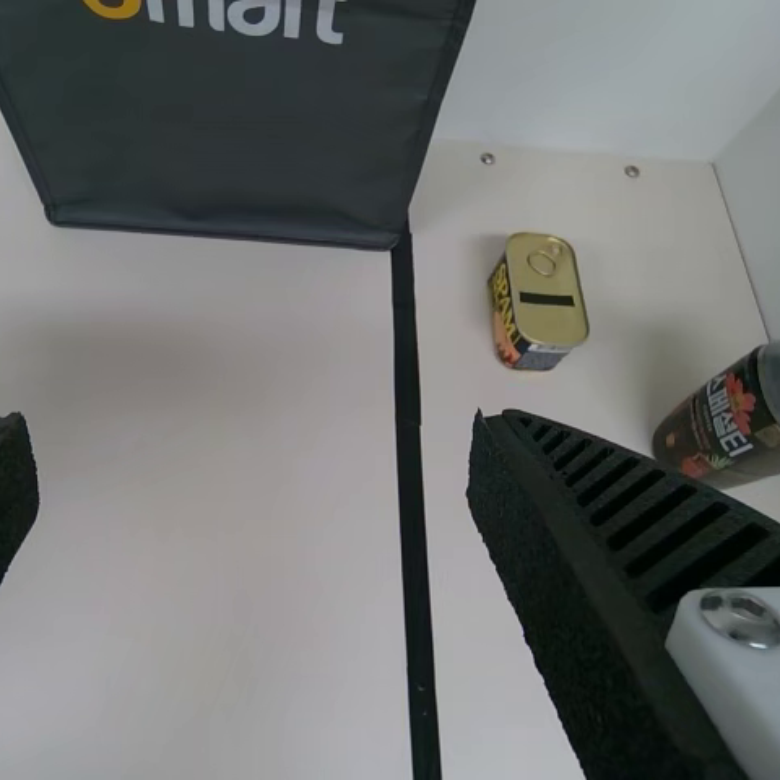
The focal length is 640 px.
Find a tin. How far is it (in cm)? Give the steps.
Pixel: (541, 324)
Edges: (532, 235), (544, 369)
Size in pixels = √((544 − 532)² + (369 − 235)²) = 135 px
True size ≈ 10.7 cm
Depth = focal length × true size / size in pixels = 640 × 10.7 / 135 = 50.7 cm
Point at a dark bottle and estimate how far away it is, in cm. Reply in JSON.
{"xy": [746, 429], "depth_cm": 38.8}
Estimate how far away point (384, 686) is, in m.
0.397
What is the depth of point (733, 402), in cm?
39.7
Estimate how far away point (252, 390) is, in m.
0.477
